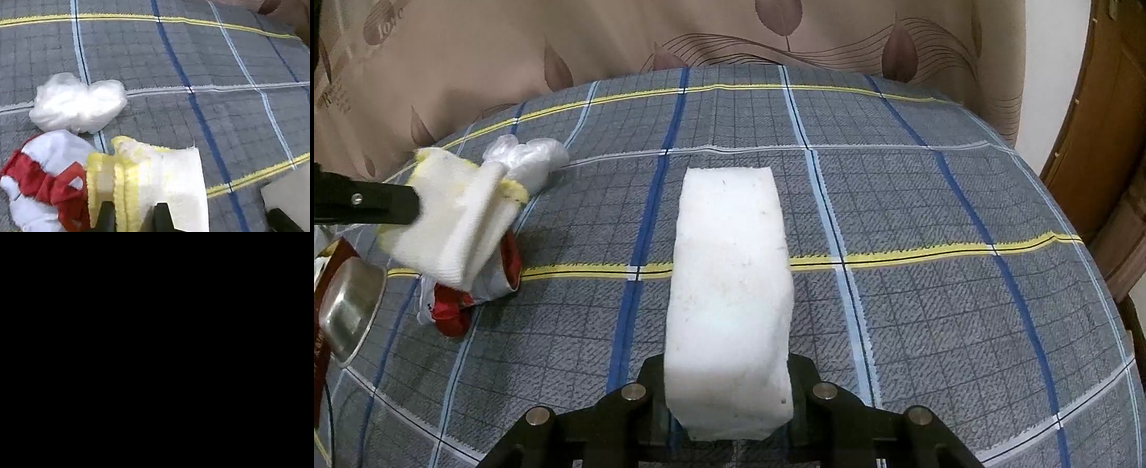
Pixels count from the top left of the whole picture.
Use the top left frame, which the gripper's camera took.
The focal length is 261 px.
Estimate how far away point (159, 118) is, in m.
0.24
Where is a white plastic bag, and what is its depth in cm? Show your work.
Position in the image: (79, 107)
Opposite edges: (34, 100), (123, 107)
Span in the image = √((123 - 34)² + (107 - 100)²) = 89 px
True span ≈ 7.0 cm
Distance from the camera = focal length · true span / span in the image = 261 · 7.0 / 89 = 20.5 cm
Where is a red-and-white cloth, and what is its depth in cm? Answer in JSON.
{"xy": [43, 186], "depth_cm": 16.3}
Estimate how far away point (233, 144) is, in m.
0.25
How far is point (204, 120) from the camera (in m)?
0.25
